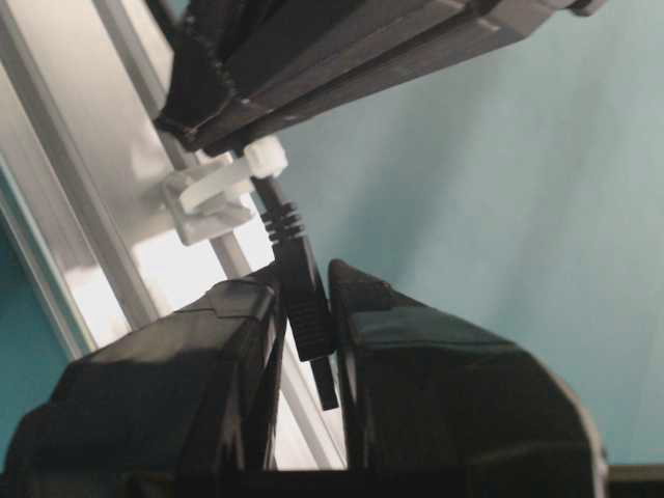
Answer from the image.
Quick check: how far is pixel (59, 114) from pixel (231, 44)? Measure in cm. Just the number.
6.3
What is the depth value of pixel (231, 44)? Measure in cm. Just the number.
12.7
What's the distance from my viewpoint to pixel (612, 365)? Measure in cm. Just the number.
30.2
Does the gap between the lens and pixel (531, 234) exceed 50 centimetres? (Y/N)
N
